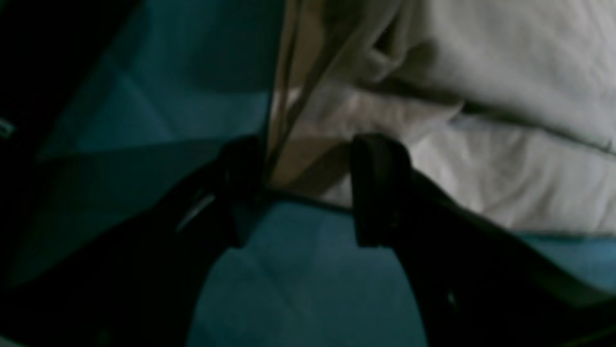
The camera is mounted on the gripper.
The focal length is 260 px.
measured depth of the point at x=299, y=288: 13.2 cm
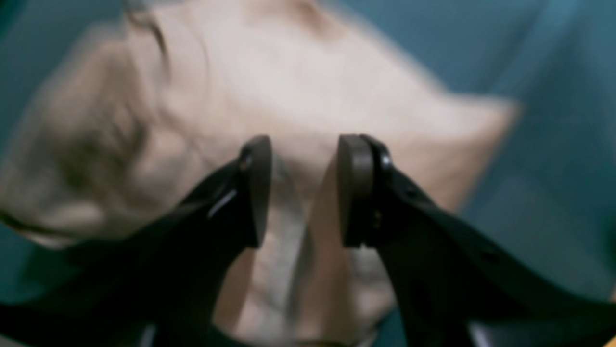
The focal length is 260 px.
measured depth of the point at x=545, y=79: 17.7 cm
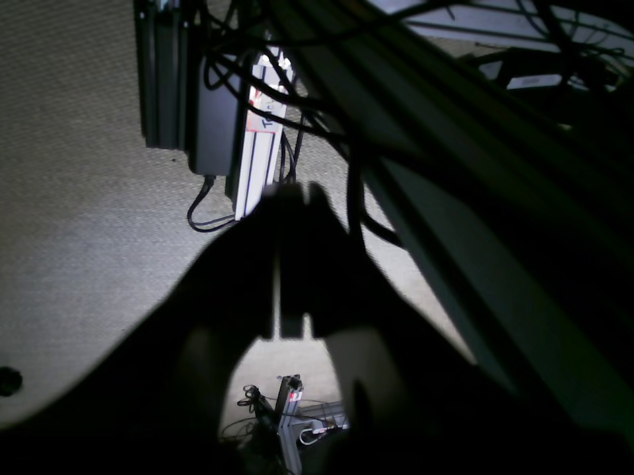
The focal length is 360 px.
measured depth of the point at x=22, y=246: 66.3 cm
